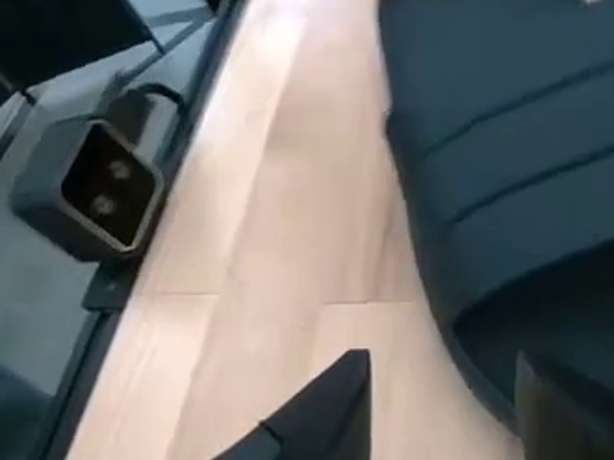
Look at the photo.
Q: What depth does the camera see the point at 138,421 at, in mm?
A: Around 231 mm.
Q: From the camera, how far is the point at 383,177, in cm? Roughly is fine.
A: Around 25 cm.
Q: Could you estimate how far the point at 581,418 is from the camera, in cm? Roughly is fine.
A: Around 7 cm.
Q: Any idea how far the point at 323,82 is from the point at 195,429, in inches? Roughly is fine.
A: Around 7 in.
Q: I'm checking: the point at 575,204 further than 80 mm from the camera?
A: Yes.
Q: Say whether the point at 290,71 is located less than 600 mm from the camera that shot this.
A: Yes.
